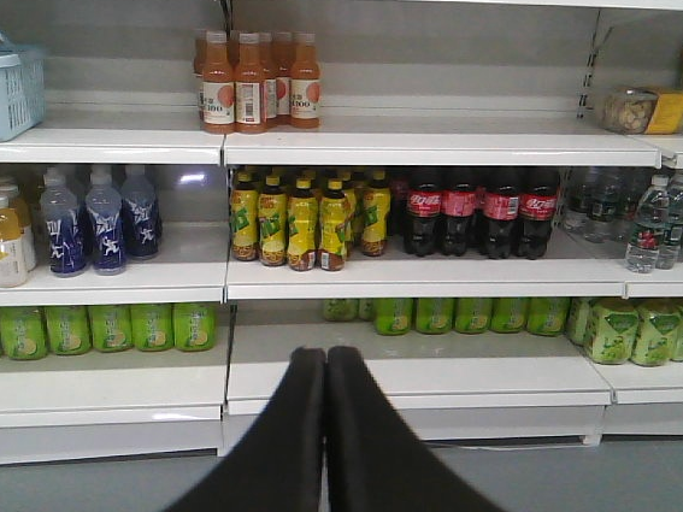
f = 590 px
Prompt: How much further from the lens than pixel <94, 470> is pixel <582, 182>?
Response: Measured from the camera, pixel <582, 182> sits behind pixel <94, 470> by 0.27 meters.

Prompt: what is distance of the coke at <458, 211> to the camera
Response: Looking through the camera, the coke at <458, 211> is about 1.39 meters away.

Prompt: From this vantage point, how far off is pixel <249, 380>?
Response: By my estimate, pixel <249, 380> is 1.37 meters from the camera.

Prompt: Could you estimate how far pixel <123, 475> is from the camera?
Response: The camera is separated from pixel <123, 475> by 1.30 meters.

